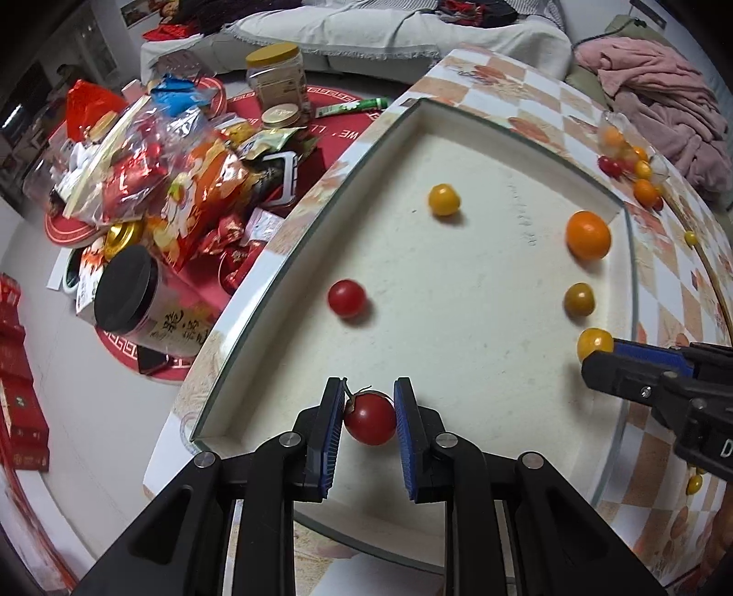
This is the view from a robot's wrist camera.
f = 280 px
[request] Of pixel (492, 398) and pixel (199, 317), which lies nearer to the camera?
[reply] Pixel (492, 398)
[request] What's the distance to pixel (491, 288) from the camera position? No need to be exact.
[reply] 6 inches
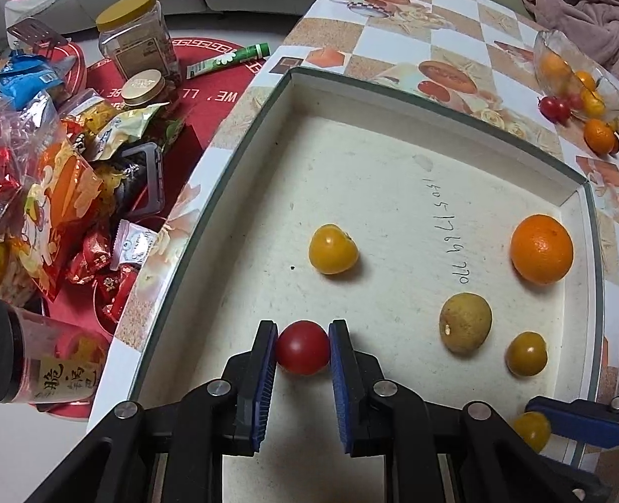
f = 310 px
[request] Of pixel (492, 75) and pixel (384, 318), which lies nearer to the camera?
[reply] Pixel (384, 318)
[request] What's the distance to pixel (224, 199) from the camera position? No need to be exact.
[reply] 5 inches
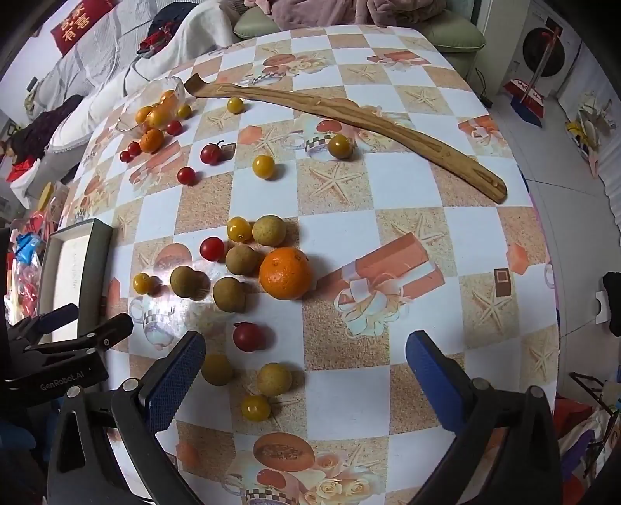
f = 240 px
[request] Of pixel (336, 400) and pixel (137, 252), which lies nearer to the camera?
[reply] Pixel (336, 400)
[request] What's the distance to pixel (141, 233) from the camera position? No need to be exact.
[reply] 9 inches
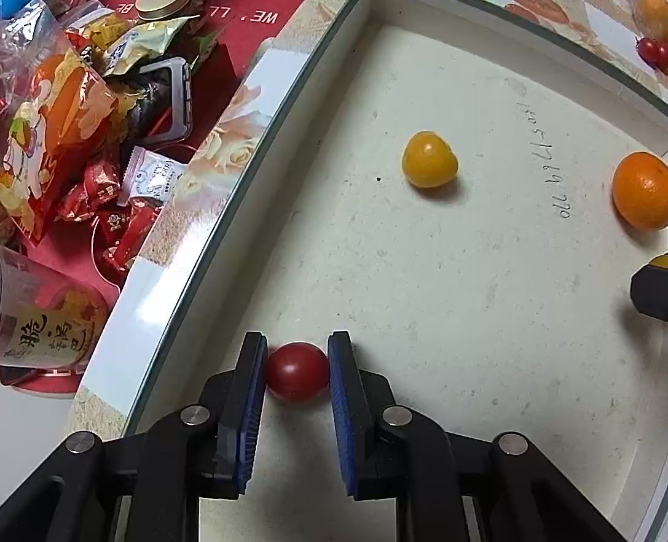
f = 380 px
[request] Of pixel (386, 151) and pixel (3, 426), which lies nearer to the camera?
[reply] Pixel (386, 151)
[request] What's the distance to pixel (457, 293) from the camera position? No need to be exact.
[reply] 5 inches
